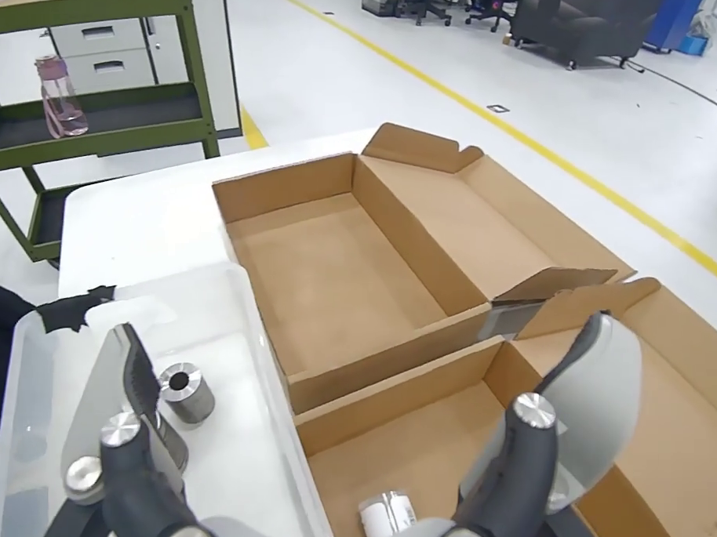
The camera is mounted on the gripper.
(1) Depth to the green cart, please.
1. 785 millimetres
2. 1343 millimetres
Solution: 1
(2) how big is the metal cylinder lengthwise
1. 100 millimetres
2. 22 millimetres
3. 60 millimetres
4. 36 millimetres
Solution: 3
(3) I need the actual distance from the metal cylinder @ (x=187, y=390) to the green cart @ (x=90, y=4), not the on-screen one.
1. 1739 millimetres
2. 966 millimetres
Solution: 2
